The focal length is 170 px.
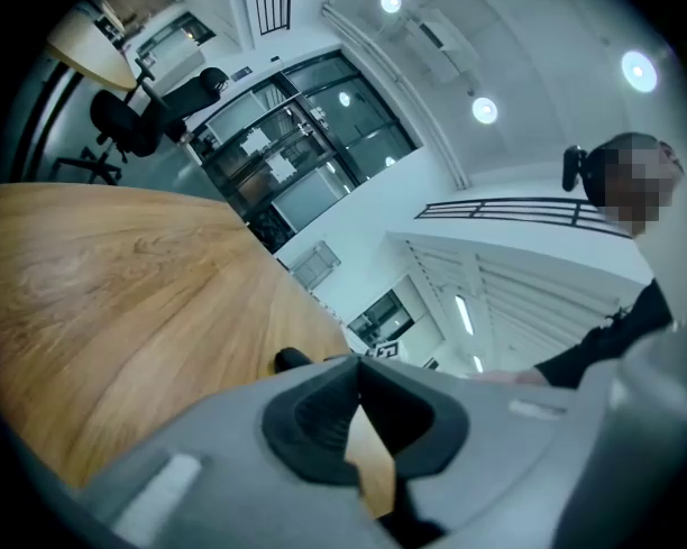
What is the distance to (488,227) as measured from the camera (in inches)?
58.31

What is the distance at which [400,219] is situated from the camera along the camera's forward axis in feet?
10.953

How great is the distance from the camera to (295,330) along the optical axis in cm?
52.6

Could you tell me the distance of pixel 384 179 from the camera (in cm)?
309.1

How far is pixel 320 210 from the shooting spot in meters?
3.325

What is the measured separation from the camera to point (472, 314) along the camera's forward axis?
2736 millimetres

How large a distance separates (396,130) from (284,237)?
11.366ft

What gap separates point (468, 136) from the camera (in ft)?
7.420

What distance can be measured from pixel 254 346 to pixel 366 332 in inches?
165.63

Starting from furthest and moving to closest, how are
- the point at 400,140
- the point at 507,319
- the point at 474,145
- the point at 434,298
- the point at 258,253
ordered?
the point at 434,298, the point at 400,140, the point at 474,145, the point at 507,319, the point at 258,253

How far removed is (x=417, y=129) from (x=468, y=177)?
1584mm

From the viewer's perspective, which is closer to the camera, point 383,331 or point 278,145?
point 278,145

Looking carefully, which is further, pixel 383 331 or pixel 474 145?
pixel 383 331

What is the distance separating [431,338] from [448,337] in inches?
19.88

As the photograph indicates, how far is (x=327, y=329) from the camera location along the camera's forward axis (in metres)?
0.796

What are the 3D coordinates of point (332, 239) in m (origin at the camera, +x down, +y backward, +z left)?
(-0.674, -3.226, 0.207)

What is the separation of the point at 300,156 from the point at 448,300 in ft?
14.274

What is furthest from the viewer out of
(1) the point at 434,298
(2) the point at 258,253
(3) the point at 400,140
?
(1) the point at 434,298

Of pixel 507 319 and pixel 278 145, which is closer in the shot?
pixel 507 319

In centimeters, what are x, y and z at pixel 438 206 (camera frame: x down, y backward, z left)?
(-142.5, -305.8, -194.5)

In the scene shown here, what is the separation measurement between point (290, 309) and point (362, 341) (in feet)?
12.572

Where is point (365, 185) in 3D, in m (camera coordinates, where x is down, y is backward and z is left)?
(-1.747, -3.081, -0.418)

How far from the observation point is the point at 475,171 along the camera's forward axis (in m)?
2.677
